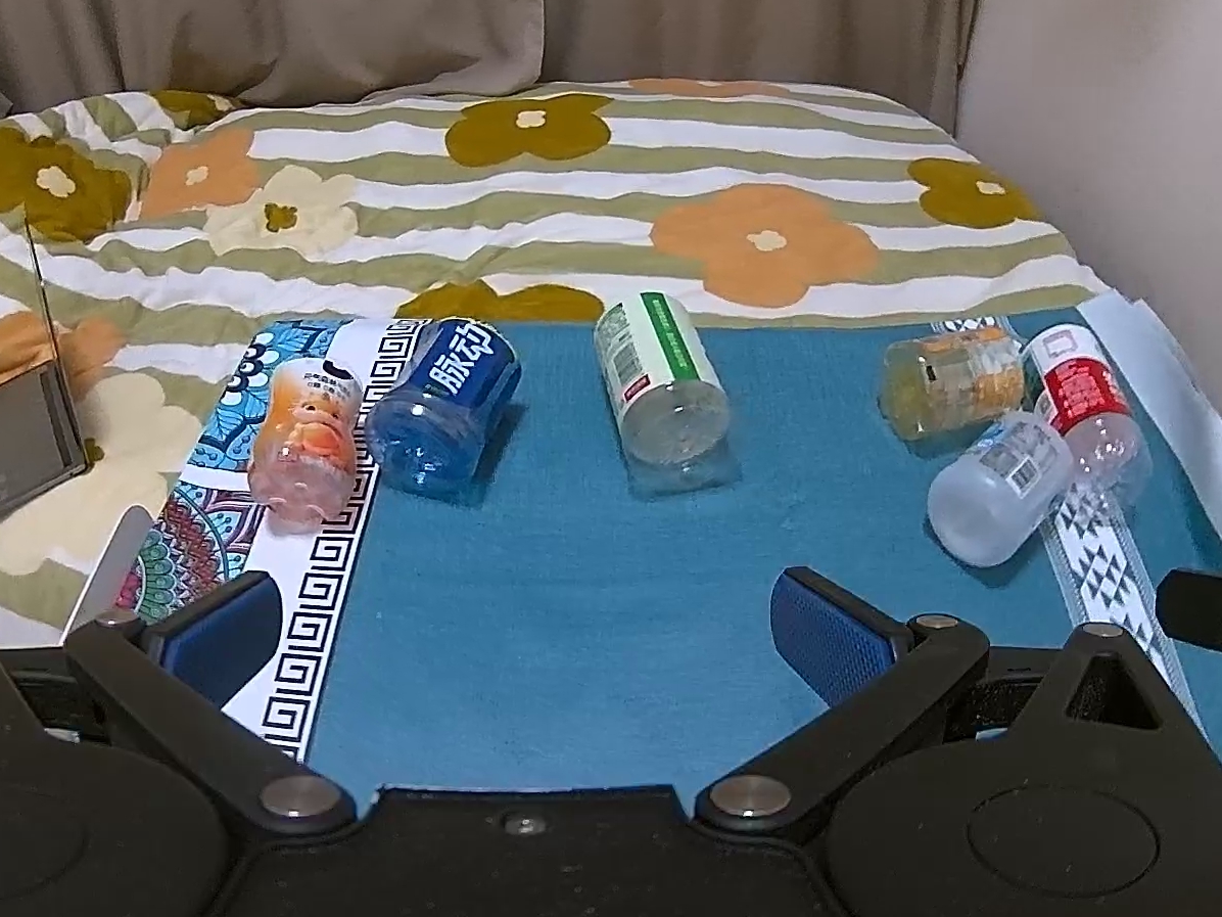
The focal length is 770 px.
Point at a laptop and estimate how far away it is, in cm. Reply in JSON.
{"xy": [10, 444], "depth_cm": 72.9}
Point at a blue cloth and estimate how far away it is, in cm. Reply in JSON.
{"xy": [555, 633], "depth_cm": 35.3}
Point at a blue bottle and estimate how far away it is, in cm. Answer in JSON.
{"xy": [430, 425], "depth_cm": 39.2}
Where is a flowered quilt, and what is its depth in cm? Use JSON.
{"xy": [186, 218], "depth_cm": 108.4}
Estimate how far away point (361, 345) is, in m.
0.52
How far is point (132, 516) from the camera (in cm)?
37.7
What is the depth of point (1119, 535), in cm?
34.8
